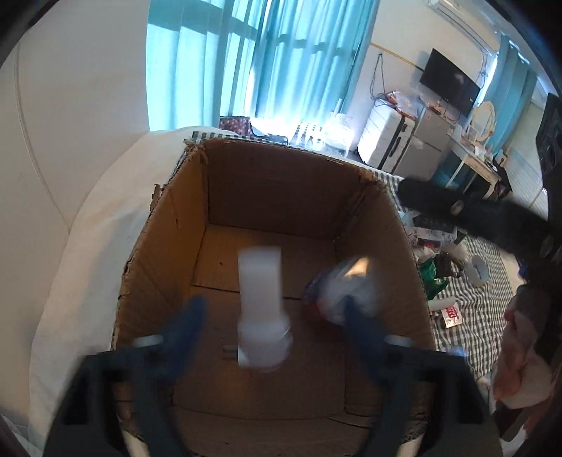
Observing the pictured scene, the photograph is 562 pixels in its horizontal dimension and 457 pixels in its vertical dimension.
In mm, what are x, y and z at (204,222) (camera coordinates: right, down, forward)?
(-87, -22, 268)

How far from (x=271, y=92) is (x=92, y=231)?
1.922 m

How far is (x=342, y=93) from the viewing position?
1516mm

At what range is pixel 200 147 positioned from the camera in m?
0.194

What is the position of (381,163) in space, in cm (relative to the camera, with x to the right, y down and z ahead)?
(93.0, -64.3, 157.4)

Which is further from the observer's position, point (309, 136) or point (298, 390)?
point (309, 136)

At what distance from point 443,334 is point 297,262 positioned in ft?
0.958

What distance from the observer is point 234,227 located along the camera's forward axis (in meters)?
0.300

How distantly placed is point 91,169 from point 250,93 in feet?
5.804

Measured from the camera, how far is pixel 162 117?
0.575 meters

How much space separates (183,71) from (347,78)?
1535 millimetres

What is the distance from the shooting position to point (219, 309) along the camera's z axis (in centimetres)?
23.3

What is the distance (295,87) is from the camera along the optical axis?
155.7 centimetres

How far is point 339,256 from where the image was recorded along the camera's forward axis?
29.5 centimetres

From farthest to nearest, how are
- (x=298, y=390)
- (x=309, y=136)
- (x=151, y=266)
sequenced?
(x=309, y=136) > (x=298, y=390) > (x=151, y=266)

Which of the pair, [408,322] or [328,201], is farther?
[328,201]

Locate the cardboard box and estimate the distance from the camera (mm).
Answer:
(168, 218), 159 mm

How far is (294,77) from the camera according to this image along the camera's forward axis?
1486mm
